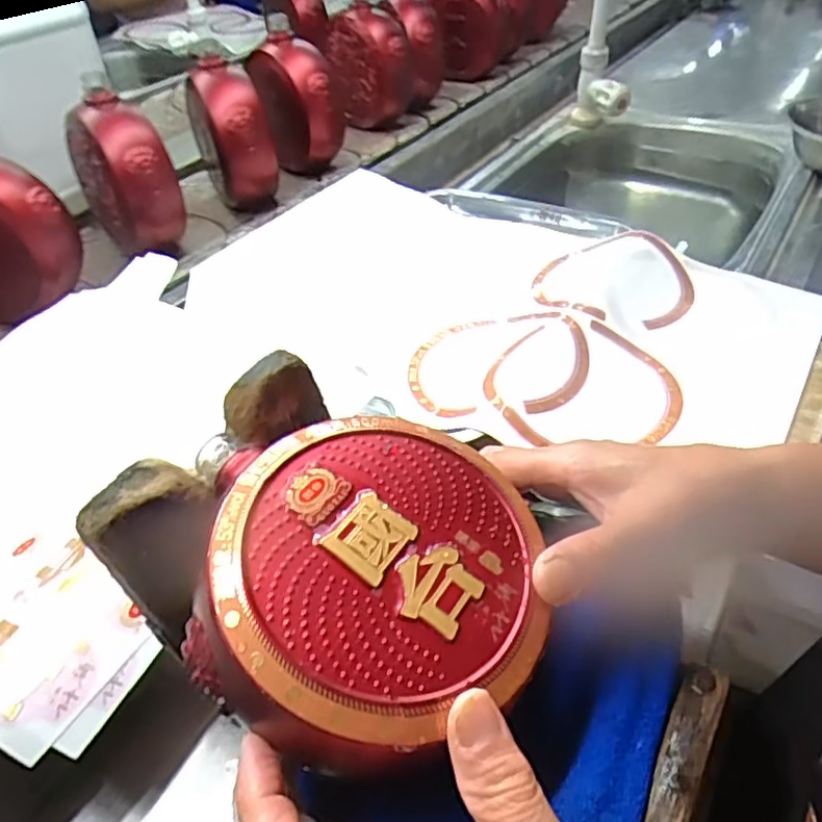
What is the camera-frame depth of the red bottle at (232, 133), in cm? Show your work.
Opposite edges: (207, 57), (258, 211)
Real size across the line of sight ≈ 17.7 cm
Size in the image = √((258 − 207)² + (211 − 57)²) = 162 px
Focal length ≈ 640 px
Distance from the camera = focal length × real size ÷ size in the image = 640 × 17.7 ÷ 162 = 69.9 cm
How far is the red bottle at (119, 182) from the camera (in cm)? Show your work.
Opposite edges: (93, 88), (158, 250)
Real size across the line of sight ≈ 16.8 cm
Size in the image = √((158 − 93)² + (250 − 88)²) = 175 px
Distance from the camera = focal length × real size ÷ size in the image = 640 × 16.8 ÷ 175 = 61.4 cm
